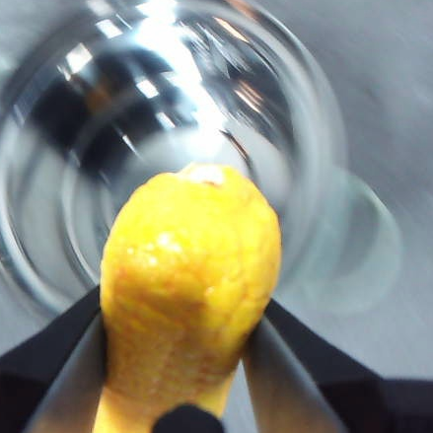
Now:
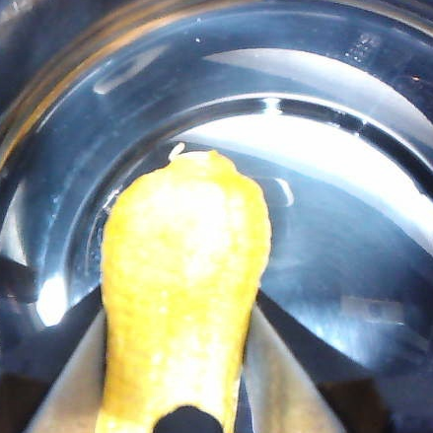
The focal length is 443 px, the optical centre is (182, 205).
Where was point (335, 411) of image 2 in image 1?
on the gripper
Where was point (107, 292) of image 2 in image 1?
moved
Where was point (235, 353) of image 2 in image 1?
moved
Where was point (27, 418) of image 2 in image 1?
on the gripper
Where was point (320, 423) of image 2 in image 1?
on the gripper
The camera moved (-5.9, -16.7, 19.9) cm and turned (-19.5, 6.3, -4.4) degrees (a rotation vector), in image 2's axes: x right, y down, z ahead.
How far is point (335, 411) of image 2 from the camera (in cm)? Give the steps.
Match in image 1: it moves with the camera, so can't triangulate
Depth by eye ≈ 5.7 cm
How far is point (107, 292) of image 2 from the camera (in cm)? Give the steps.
Match in image 1: it moved, so can't triangulate
Depth by eye ≈ 9.7 cm
